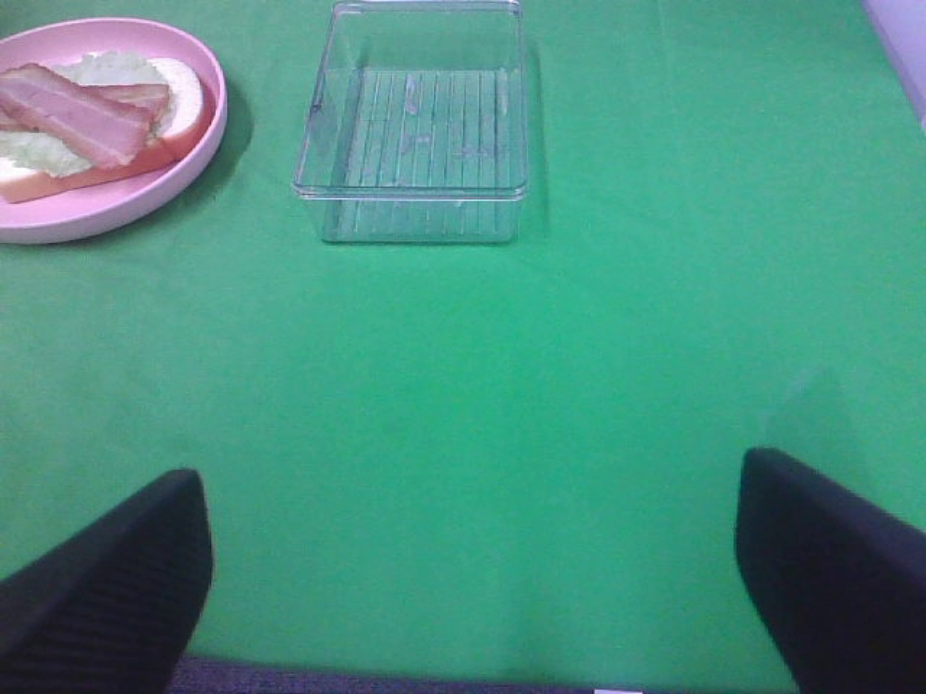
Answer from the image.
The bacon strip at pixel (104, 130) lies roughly 438 mm from the fingertips.
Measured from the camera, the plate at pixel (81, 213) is 424 mm away.
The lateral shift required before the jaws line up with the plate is 215 mm to the left.
